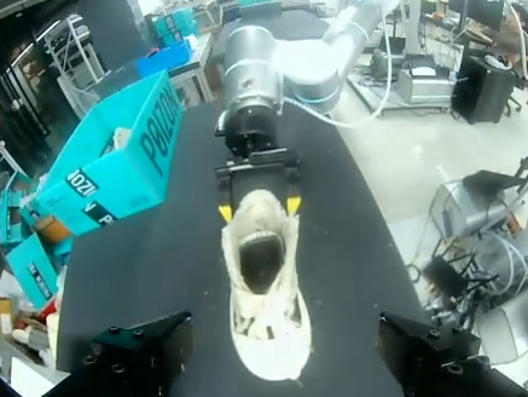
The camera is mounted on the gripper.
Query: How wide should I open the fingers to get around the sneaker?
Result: 75 mm.
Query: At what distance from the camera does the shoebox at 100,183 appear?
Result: 391 mm.
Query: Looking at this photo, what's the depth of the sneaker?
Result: 259 mm.
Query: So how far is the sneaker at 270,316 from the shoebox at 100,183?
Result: 401 mm.
